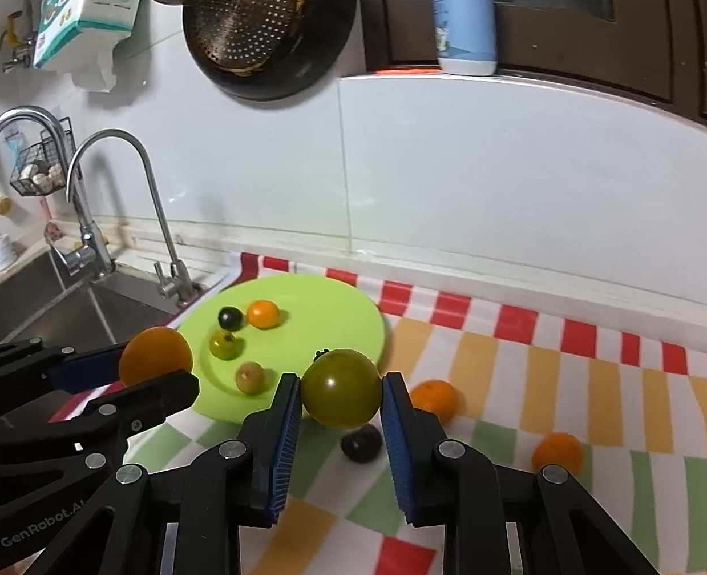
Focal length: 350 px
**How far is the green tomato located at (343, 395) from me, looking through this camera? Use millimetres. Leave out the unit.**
110

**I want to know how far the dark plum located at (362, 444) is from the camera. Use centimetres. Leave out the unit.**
22.8

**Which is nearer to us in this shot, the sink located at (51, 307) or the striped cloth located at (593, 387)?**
striped cloth

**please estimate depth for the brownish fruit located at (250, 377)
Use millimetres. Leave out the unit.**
284

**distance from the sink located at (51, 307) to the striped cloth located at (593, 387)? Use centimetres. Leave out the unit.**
81.7

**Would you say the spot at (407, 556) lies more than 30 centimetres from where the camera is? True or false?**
false

